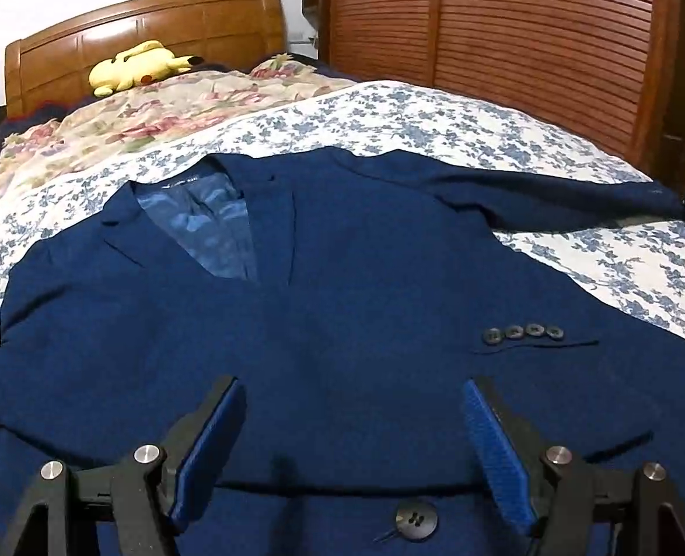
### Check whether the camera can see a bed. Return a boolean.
True

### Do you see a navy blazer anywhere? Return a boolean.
True

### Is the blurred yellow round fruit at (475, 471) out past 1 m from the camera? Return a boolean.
There isn't a blurred yellow round fruit in this view.

